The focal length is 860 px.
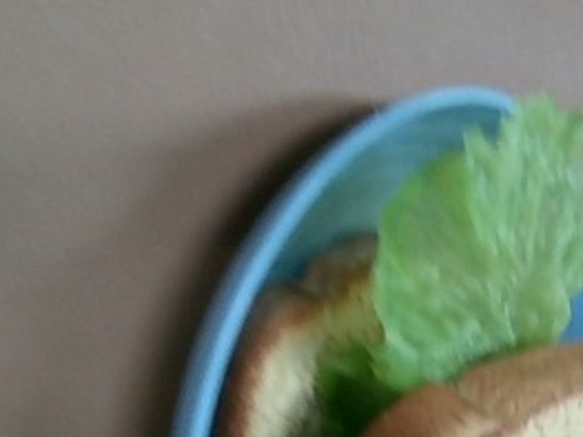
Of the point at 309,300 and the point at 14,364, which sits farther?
the point at 309,300

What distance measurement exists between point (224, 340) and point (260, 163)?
2.10 inches

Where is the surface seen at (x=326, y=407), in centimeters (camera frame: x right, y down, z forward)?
(0.9, 4.7, 21.2)

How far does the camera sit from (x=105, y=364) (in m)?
0.20

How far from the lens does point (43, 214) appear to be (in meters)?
0.18

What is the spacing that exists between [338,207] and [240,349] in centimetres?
4.7

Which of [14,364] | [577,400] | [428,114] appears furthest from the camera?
[428,114]

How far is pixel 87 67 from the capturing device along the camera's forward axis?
188 millimetres

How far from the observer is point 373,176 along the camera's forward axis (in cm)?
23.2

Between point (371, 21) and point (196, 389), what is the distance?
118mm

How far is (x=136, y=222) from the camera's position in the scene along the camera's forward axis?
7.89 inches

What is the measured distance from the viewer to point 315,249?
0.23 m

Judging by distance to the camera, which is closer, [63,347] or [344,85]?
[63,347]

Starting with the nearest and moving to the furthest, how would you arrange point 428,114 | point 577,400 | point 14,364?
point 14,364
point 577,400
point 428,114

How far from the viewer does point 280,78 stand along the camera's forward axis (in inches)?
8.90

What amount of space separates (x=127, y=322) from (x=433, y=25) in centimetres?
13.4

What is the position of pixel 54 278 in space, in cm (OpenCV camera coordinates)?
(-4.9, 1.3, 18.8)

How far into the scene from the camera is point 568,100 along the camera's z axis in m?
0.33

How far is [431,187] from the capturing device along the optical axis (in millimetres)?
201

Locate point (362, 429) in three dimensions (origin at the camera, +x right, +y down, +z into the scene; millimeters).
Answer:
(18, 52, 210)

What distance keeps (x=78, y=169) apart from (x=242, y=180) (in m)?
0.04
